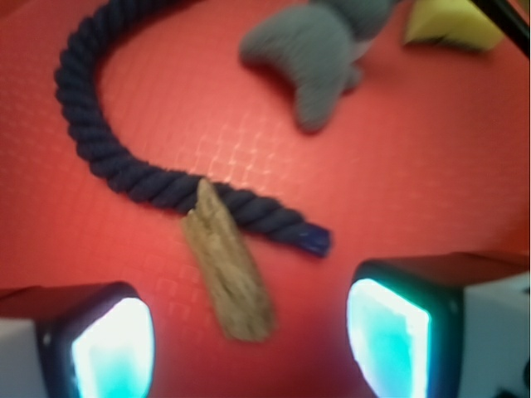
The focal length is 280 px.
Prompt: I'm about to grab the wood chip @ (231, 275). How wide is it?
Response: 2.1 centimetres

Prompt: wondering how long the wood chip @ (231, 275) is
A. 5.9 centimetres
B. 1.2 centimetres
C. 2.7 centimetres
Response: A.

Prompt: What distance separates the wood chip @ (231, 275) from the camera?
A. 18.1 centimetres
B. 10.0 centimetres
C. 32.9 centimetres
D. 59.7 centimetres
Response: B.

